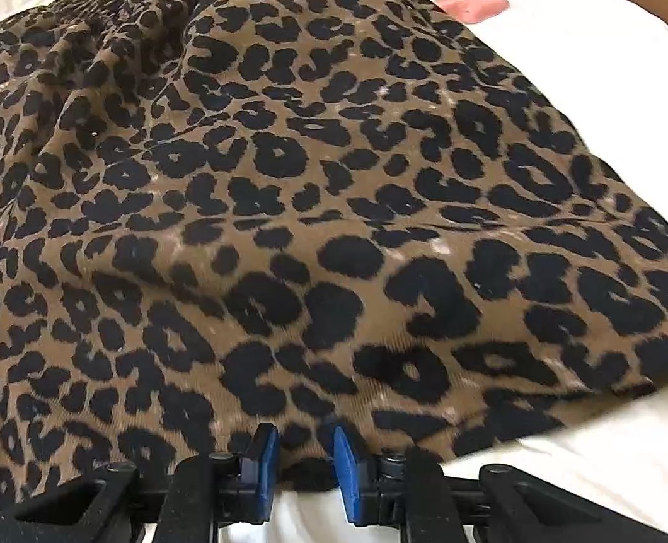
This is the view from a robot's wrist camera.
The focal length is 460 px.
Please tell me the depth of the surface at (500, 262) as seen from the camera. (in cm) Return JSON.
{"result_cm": 16.2}
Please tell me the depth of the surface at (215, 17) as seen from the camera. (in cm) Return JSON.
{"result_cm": 26.6}
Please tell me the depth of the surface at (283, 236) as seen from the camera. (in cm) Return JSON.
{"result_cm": 17.9}
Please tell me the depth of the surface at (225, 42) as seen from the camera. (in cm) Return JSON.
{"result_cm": 26.3}
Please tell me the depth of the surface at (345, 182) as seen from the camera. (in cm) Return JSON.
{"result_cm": 21.9}
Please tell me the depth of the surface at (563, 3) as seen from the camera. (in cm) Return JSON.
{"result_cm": 29.2}
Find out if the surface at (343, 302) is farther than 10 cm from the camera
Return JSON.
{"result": true}
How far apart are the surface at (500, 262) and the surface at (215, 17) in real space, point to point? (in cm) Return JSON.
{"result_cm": 23.7}
